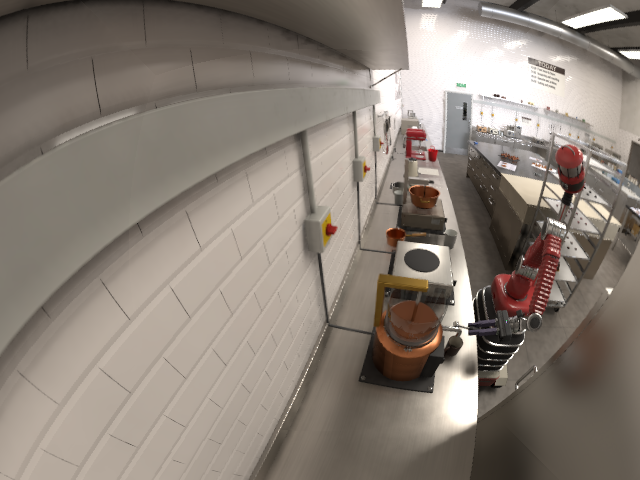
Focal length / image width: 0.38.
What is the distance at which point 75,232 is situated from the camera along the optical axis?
4.96 inches

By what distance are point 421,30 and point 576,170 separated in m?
7.478

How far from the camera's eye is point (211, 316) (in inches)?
14.31

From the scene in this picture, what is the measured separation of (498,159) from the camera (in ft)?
10.431

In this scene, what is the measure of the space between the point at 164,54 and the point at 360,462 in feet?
3.573

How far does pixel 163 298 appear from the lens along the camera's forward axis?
0.271 metres

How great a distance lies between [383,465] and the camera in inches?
21.19

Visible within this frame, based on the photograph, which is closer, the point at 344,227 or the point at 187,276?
the point at 187,276

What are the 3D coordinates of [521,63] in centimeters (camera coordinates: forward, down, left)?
(412.2, -534.2, -609.9)

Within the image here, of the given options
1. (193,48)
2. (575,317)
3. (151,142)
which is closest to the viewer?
(151,142)

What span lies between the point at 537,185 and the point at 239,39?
360.3cm

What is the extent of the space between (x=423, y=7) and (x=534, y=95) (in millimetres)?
4327

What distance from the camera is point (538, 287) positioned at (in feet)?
2.184

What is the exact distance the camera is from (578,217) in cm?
134.7

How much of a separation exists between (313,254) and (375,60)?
1.067 metres

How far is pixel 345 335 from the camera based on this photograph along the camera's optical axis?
3.376 ft

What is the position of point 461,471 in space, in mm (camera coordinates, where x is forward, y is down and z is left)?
(445, 774, -473)

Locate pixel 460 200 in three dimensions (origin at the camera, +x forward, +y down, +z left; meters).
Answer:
(3.942, -0.729, -2.594)

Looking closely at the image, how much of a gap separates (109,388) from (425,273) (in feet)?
4.088

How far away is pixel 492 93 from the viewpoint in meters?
5.139

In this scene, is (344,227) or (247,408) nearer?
(247,408)

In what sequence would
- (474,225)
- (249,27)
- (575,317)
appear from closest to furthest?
(249,27) → (575,317) → (474,225)

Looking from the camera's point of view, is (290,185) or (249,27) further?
(290,185)
